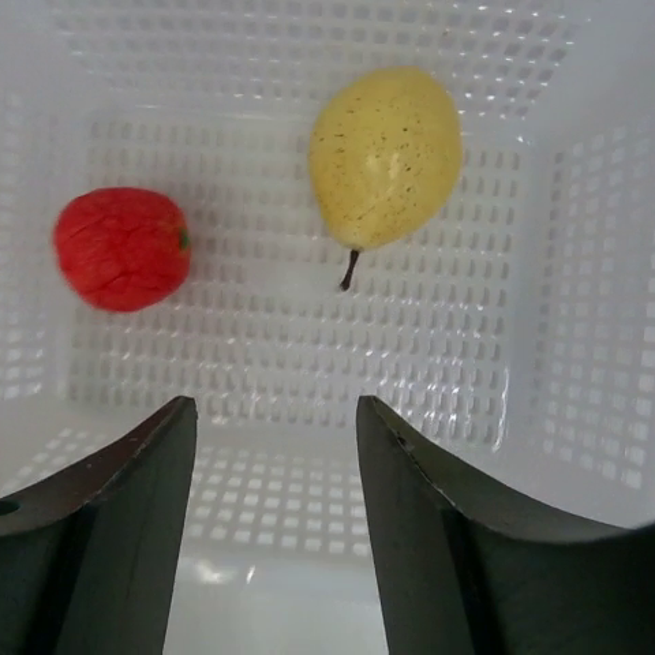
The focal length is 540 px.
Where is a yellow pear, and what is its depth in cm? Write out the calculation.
Location: (386, 153)
Opposite edges: (320, 209), (451, 99)
Size in pixels = sqrt((451 - 320)^2 + (209 - 99)^2) = 171 px
Physical size: about 8.0 cm
Distance = focal length * physical size / size in pixels = 540 * 8.0 / 171 = 25.3 cm
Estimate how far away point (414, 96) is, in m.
0.242
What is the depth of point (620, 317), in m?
0.243
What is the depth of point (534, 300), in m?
0.300
